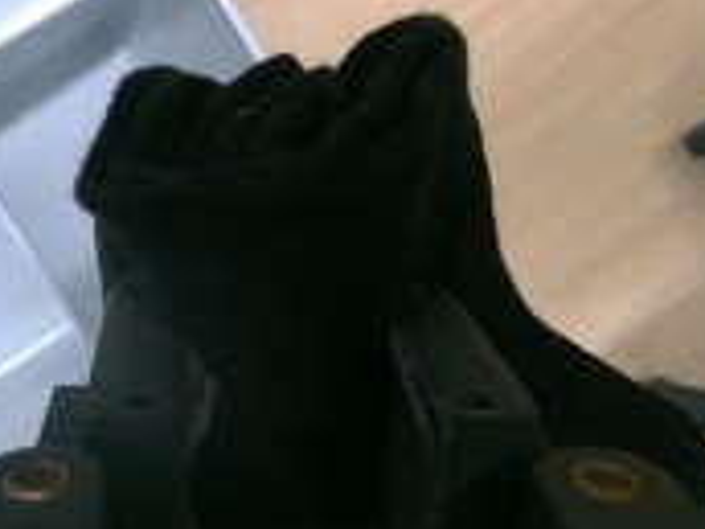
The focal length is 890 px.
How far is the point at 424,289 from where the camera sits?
0.334 feet

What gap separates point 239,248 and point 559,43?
23.9 centimetres

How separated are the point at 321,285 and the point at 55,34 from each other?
6.08 inches

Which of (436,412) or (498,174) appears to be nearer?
(436,412)

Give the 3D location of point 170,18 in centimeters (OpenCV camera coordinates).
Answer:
(-4.4, -5.9, 21.1)

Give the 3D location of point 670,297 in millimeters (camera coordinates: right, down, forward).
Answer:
(105, 11, 324)

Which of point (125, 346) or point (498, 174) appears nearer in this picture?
point (125, 346)

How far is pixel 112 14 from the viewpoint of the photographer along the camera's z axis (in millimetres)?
229

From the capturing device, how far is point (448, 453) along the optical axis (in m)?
0.077

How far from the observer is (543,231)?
0.996 feet

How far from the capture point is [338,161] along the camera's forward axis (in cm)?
8.6

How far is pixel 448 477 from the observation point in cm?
7.8

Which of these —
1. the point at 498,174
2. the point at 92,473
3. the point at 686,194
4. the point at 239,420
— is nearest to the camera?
the point at 92,473

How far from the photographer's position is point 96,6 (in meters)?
0.212

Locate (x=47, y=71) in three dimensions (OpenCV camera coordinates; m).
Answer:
(-0.085, -0.054, 0.238)

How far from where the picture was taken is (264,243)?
3.38 inches

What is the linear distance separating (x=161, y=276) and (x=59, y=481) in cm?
2.6

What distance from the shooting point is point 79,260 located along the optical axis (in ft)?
0.804

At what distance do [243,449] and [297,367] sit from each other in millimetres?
11

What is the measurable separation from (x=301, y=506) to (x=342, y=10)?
20.5cm

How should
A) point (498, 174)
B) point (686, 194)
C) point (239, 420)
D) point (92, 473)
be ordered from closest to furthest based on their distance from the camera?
point (92, 473)
point (239, 420)
point (498, 174)
point (686, 194)

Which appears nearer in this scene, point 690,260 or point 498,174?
point 498,174

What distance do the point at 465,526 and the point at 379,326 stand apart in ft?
0.073
